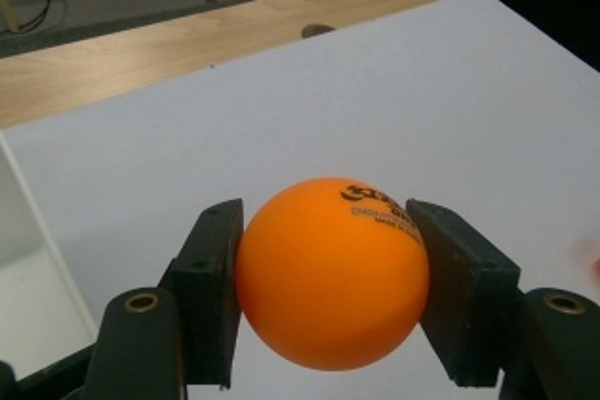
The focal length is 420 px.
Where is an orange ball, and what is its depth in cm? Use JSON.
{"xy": [330, 271], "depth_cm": 8.0}
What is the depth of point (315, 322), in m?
0.08
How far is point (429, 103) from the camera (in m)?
0.38
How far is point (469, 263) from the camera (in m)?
0.08
